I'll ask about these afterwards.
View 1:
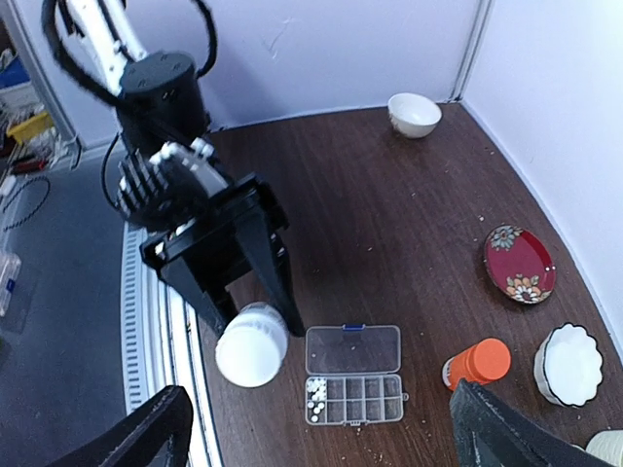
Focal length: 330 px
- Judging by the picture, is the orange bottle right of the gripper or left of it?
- right
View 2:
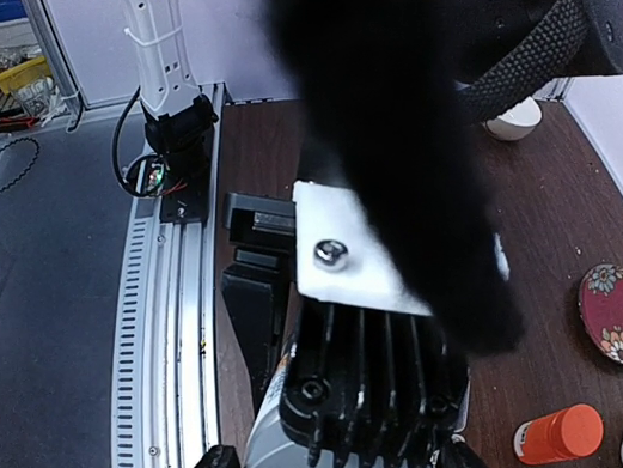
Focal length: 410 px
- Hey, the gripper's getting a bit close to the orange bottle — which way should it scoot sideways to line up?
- right
